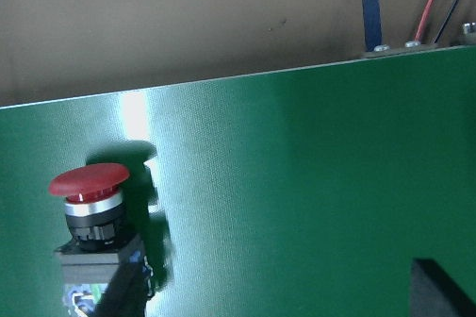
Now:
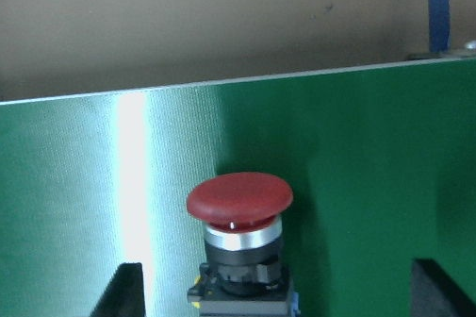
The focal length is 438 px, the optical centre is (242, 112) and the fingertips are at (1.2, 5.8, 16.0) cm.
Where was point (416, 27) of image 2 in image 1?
[354, 36]
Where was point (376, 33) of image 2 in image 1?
[323, 41]
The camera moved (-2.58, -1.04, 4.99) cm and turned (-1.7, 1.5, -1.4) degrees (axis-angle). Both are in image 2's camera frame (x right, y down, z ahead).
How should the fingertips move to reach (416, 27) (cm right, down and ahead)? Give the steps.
Same point in image 1: (354, 36)
Lens distortion: small
Without the rotation = (354, 36) rotated by (1.7, -1.5, 1.4) degrees = (344, 26)
Shift in x = 344 - 416 = -72 px
Pixels from centre = 344 - 242 = 102 px
Depth = (focal length * move right - pixels from centre * move ahead) / shift = (438 * (-2.58) - 102 * 4.99) / (-72) = (-1130.04 - 508.98) / (-72) = -1639.02 / (-72) = 22.8 cm
Right of the camera = (x - centre x) * depth / focal length = (416 - 242) * 22.8 / 438 = 9.1 cm
Down from the camera = (y - centre y) * depth / focal length = (27 - 112) * 22.8 / 438 = -4.4 cm
From the fingertips = (right, down, depth) - fingertips = (9.1, -4.4, 22.8) - (1.2, 5.8, 16.0) = (7.9, -10.2, 6.8) cm
Between the fingers? no
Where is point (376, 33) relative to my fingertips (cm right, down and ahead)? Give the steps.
Same point in image 1: (323, 41)
Lens distortion: small
Without the rotation = (323, 41) rotated by (1.7, -1.5, 1.4) degrees = (313, 30)
Shift in x = 313 - 376 = -63 px
Pixels from centre = 313 - 242 = 71 px
Depth = (focal length * move right - pixels from centre * move ahead) / shift = (438 * (-2.58) - 71 * 4.99) / (-63) = (-1130.04 - 354.29) / (-63) = -1484.33 / (-63) = 23.6 cm
Right of the camera = (x - centre x) * depth / focal length = (376 - 242) * 23.6 / 438 = 7.2 cm
Down from the camera = (y - centre y) * depth / focal length = (33 - 112) * 23.6 / 438 = -4.3 cm
From the fingertips = (right, down, depth) - fingertips = (7.2, -4.3, 23.6) - (1.2, 5.8, 16.0) = (6.0, -10.1, 7.6) cm
Between the fingers? no
